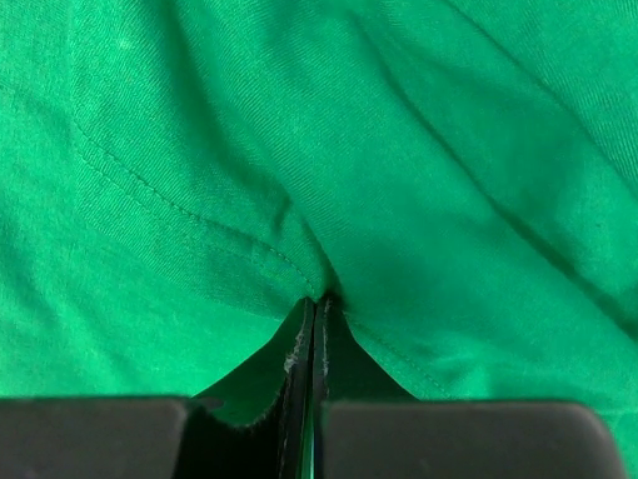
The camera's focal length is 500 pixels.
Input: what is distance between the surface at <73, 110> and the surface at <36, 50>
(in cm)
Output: 1.5 centimeters
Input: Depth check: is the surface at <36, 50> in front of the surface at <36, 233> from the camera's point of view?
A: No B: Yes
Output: B
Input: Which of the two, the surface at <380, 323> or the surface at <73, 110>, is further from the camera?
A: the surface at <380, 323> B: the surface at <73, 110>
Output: A
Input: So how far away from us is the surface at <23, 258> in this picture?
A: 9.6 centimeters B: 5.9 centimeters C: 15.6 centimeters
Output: C
